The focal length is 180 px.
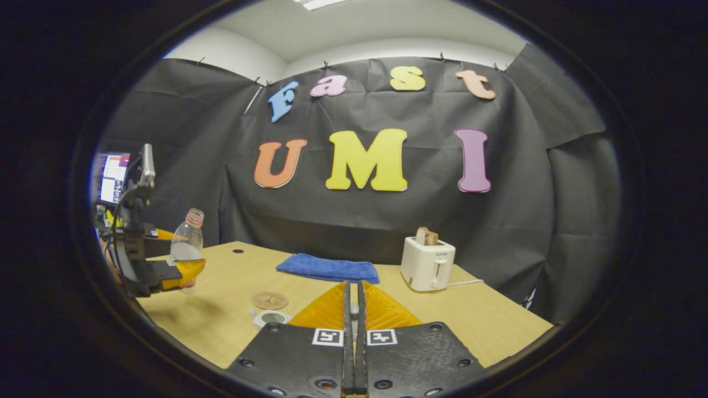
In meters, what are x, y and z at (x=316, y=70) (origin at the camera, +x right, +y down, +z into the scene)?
(-0.288, -1.098, 0.934)

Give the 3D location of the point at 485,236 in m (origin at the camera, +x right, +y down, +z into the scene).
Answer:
(0.520, 0.152, 0.562)

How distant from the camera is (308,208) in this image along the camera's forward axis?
78.1 centimetres

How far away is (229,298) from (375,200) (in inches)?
25.21

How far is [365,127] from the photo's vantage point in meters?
0.758

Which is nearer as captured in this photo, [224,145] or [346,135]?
[346,135]

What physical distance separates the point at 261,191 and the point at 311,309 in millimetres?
908

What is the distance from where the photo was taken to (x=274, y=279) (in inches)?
19.11

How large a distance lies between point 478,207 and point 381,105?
690 millimetres

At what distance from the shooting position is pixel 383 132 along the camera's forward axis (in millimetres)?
728

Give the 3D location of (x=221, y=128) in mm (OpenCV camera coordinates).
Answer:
(-915, -577, 858)

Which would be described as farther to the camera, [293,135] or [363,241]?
[293,135]

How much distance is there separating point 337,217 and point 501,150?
0.793m

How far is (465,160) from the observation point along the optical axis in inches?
23.18

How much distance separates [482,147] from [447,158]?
172 mm

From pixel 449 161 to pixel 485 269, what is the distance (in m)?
0.533

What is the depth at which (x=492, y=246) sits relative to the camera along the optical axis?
54.5cm

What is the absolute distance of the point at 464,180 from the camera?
1.935ft

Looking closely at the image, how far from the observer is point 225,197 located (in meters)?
0.888

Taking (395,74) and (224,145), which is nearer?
(395,74)

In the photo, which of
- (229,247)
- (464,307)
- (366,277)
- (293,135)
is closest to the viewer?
(464,307)

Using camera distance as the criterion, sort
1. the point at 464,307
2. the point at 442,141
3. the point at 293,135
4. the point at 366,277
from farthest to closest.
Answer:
the point at 293,135
the point at 442,141
the point at 366,277
the point at 464,307

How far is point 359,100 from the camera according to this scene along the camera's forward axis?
0.796m
